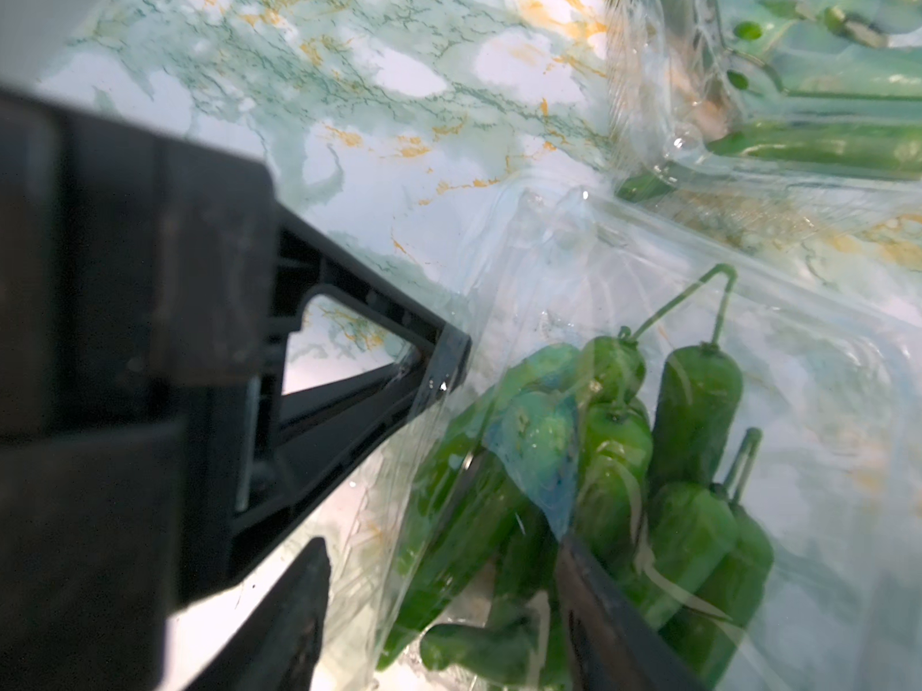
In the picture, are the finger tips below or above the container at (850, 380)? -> below
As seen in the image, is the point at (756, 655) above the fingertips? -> no
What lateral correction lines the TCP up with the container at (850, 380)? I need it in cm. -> right by 18.5
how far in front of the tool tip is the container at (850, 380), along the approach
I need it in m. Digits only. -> 0.085
